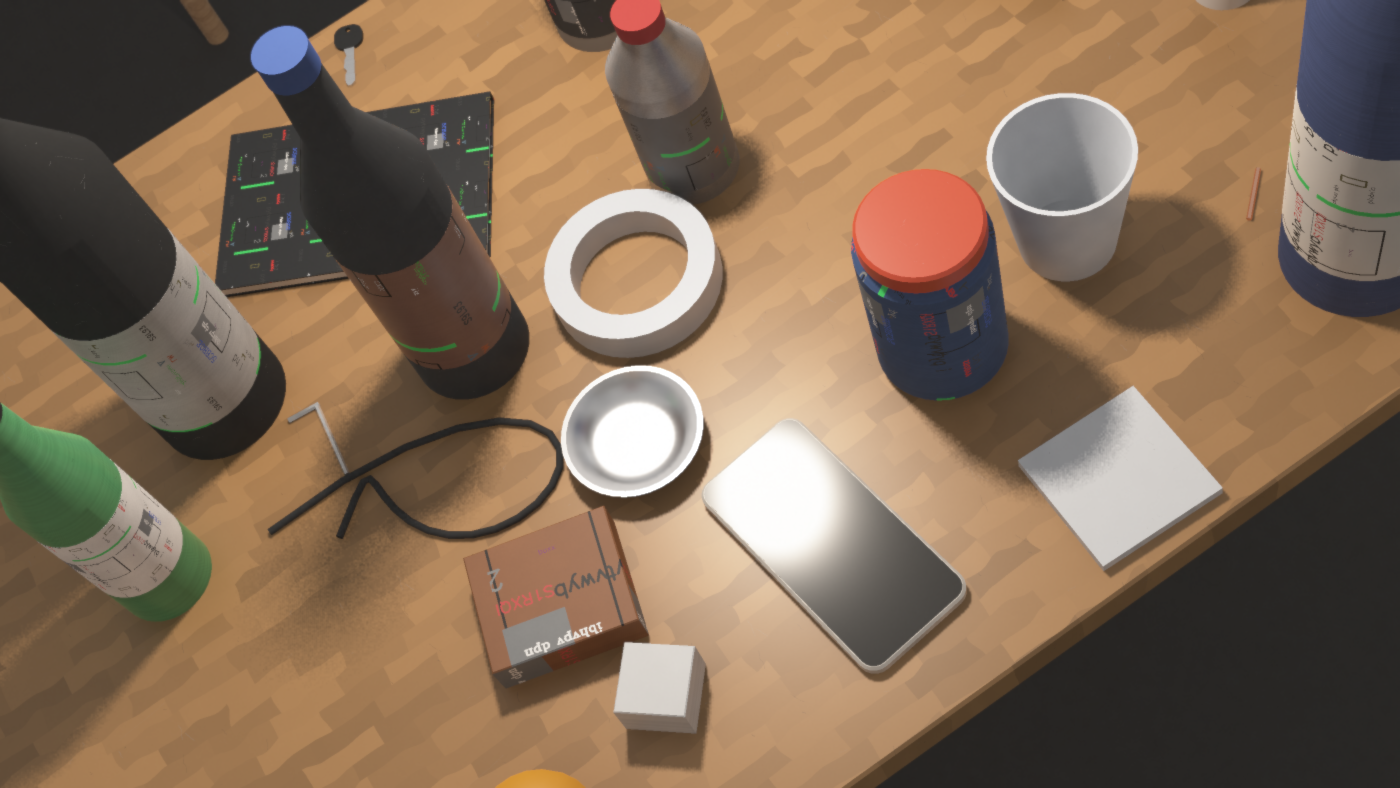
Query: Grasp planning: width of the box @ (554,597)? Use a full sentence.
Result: The width across the box @ (554,597) works out to 9.0 cm.
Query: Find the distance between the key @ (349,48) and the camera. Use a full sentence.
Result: The key @ (349,48) appears at a camera distance of 130.2 cm.
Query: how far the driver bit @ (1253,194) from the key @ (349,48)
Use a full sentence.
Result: The driver bit @ (1253,194) and the key @ (349,48) sit about 63.1 cm from each other.
